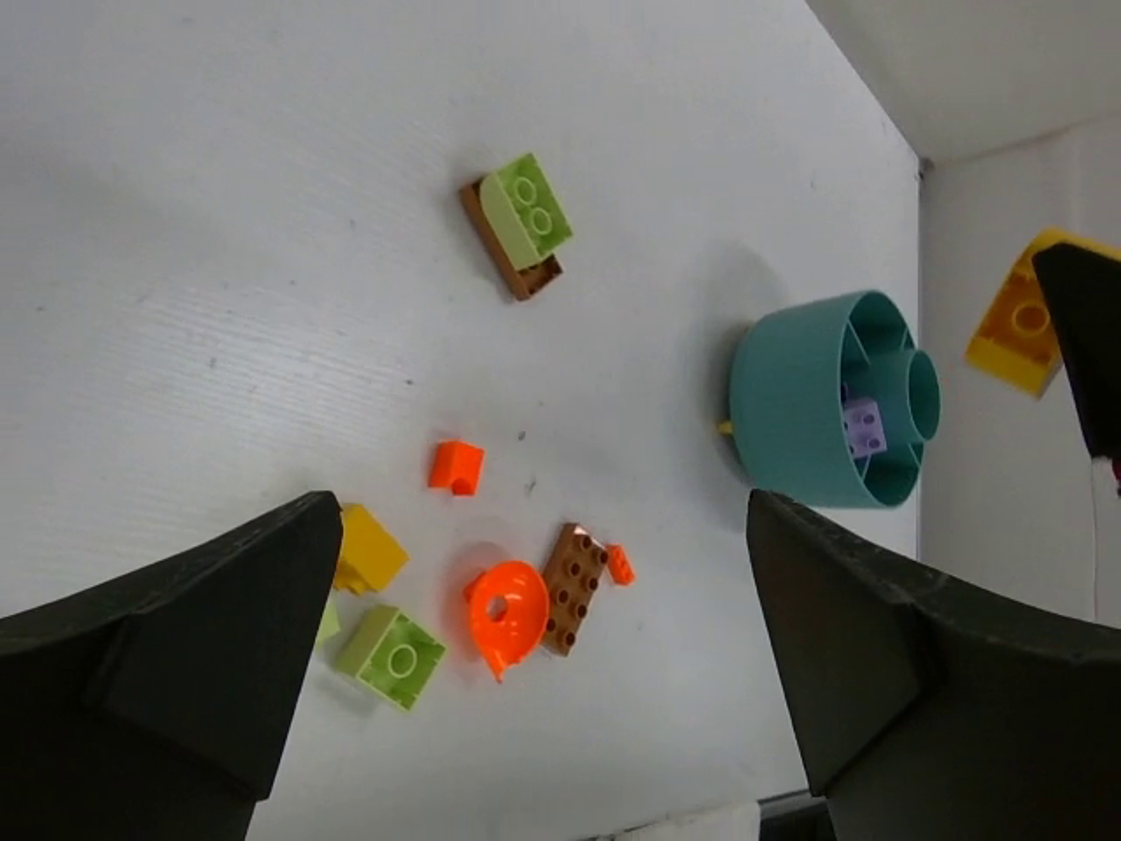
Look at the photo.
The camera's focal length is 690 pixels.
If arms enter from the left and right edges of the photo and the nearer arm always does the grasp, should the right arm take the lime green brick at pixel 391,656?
No.
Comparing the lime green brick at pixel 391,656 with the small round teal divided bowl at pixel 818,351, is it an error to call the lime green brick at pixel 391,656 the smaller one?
No.
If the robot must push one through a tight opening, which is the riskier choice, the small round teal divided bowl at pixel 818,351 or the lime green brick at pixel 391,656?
The small round teal divided bowl.
